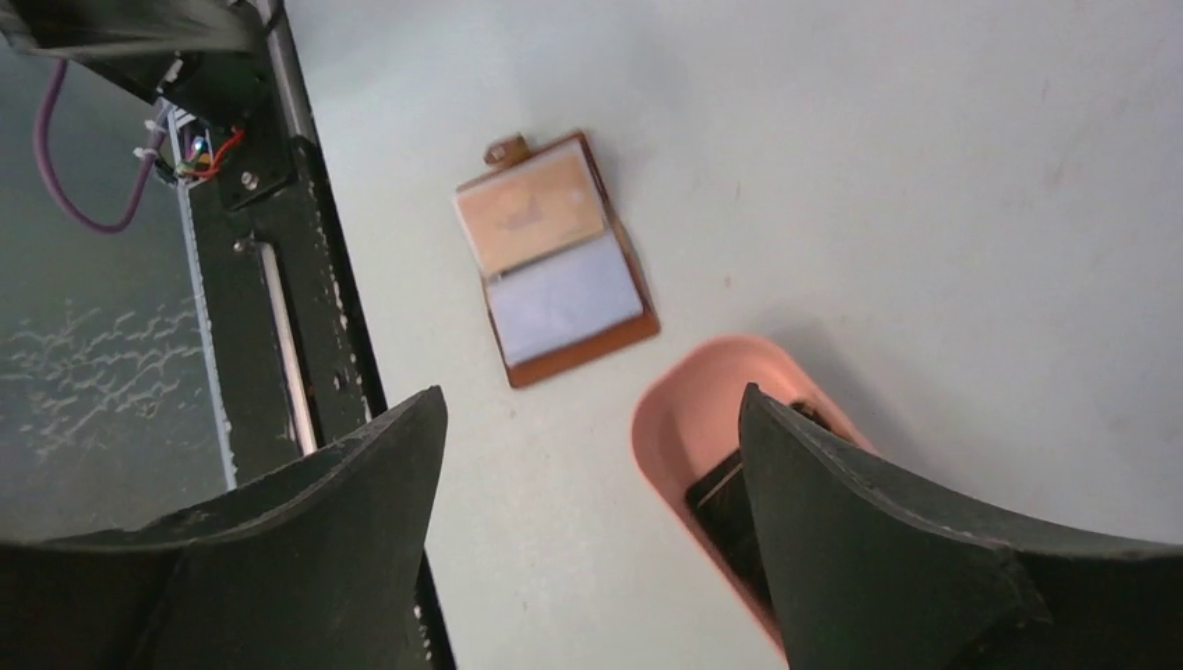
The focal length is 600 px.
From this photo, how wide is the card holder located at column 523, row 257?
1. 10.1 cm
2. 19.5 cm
1
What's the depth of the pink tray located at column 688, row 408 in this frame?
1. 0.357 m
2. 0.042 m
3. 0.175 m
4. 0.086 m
1
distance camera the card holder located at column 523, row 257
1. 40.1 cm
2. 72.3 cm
1
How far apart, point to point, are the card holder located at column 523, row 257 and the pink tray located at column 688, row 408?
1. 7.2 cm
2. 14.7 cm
2
